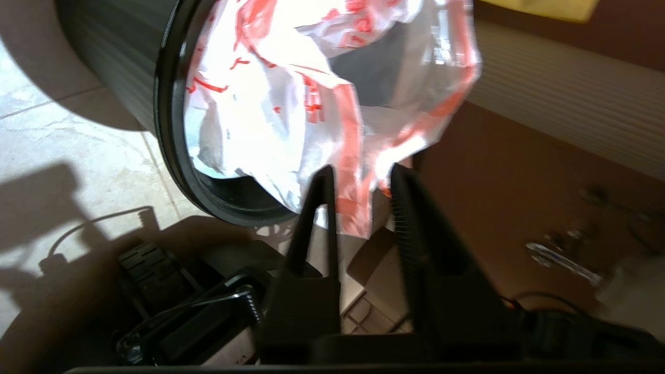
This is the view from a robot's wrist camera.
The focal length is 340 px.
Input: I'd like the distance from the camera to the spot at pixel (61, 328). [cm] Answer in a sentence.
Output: Relative to the camera, the spot at pixel (61, 328) sits at a depth of 49.9 cm.
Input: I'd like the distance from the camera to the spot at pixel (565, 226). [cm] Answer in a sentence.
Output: Relative to the camera, the spot at pixel (565, 226) sits at a depth of 92.6 cm.
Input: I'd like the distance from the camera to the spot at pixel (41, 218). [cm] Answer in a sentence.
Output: Relative to the camera, the spot at pixel (41, 218) sits at a depth of 42.2 cm.
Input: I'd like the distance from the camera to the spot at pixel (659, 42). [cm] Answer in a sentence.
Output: Relative to the camera, the spot at pixel (659, 42) sits at a depth of 68.9 cm.
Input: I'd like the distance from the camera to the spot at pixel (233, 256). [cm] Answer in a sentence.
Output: Relative to the camera, the spot at pixel (233, 256) sits at a depth of 60.2 cm.
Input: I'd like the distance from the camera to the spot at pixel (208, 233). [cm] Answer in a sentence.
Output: Relative to the camera, the spot at pixel (208, 233) sits at a depth of 66.7 cm.
